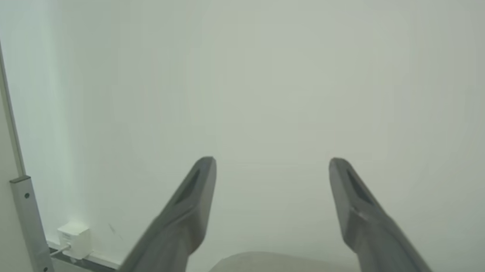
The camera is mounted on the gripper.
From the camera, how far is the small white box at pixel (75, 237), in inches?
Maybe 32 inches.
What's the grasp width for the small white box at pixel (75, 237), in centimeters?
Looks like 9 centimeters.
